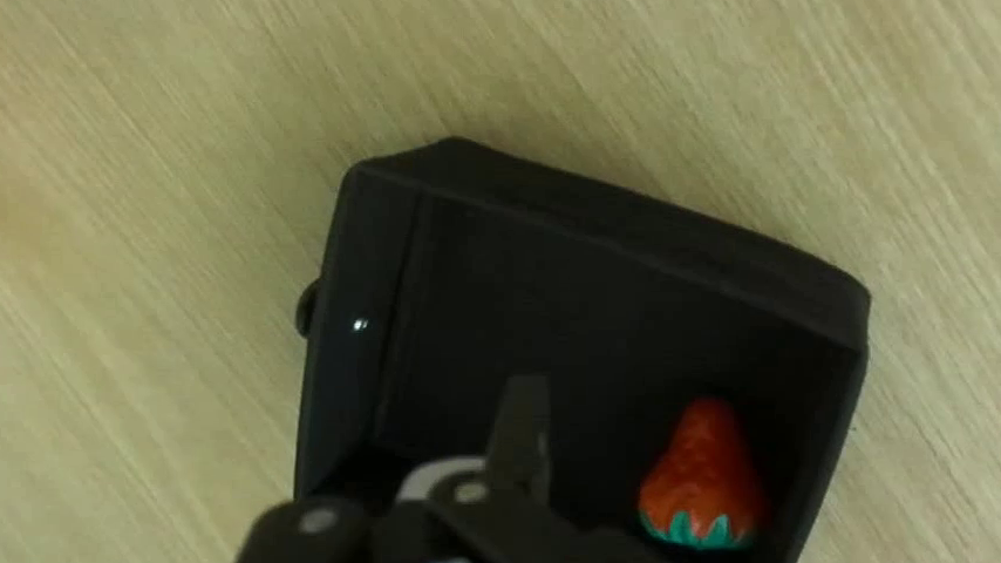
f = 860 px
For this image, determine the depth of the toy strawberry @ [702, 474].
Around 30 cm.
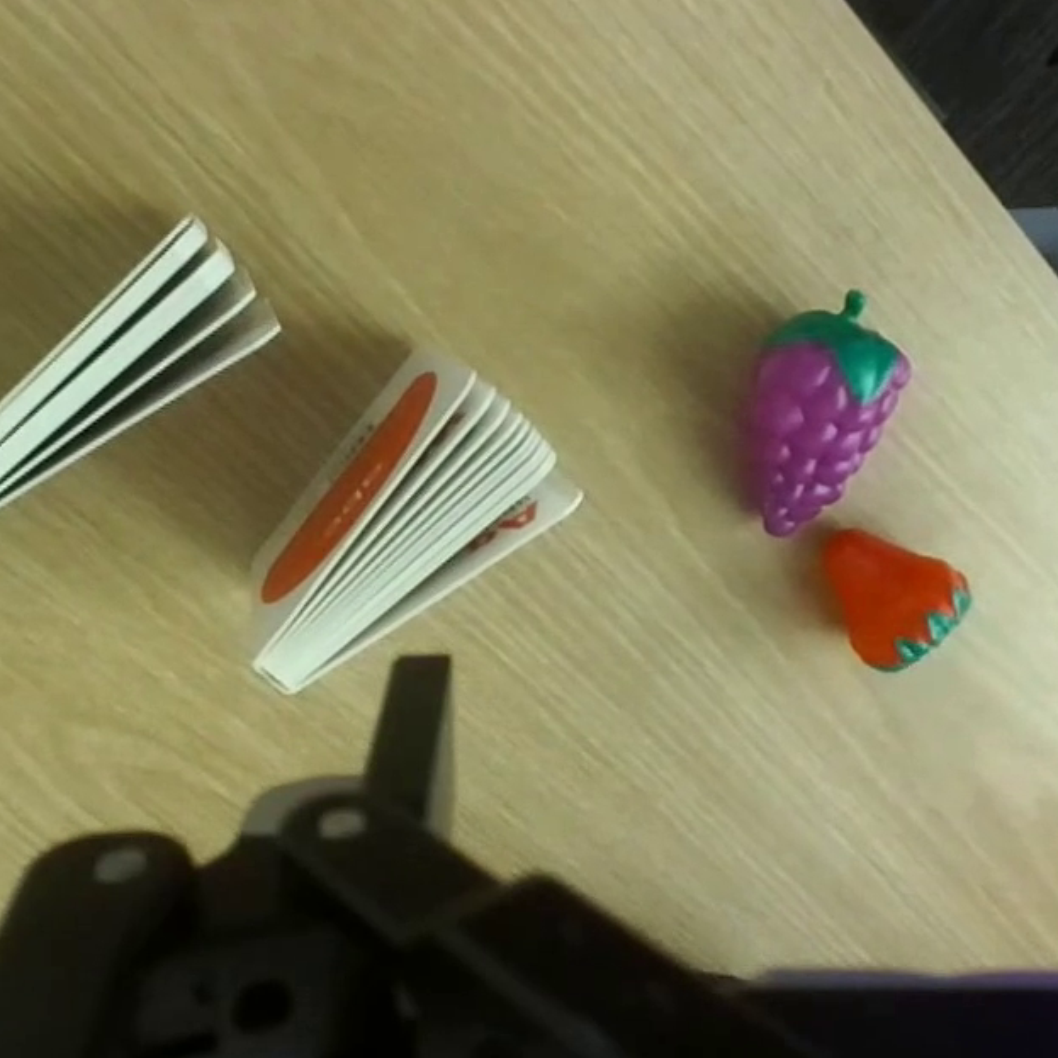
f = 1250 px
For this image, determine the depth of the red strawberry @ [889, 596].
Around 43 cm.
